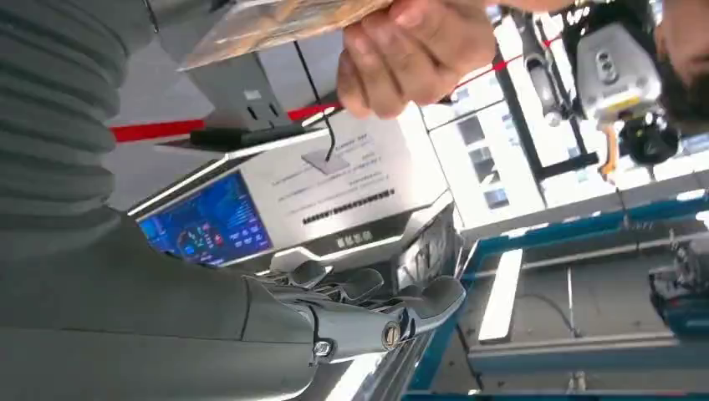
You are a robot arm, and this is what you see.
Please report the distance between the lens and the point at [284, 250]. Measure in m. Return JSON.
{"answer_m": 5.90}
